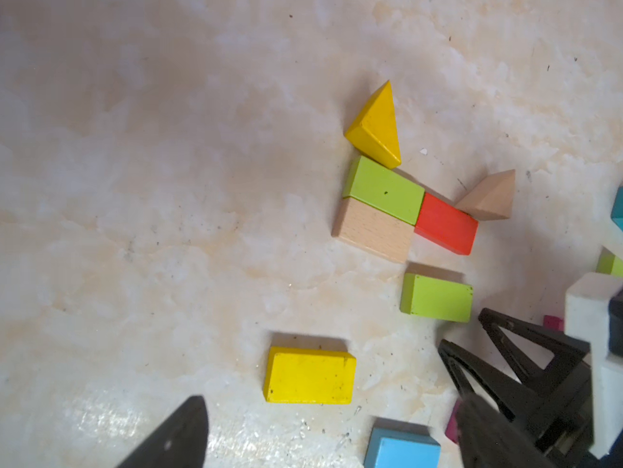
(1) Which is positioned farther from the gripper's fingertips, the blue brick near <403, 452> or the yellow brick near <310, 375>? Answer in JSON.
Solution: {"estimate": "blue brick"}
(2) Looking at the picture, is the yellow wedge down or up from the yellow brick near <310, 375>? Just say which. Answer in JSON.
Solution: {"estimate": "up"}
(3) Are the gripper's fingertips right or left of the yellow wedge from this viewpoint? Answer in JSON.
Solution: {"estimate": "left"}
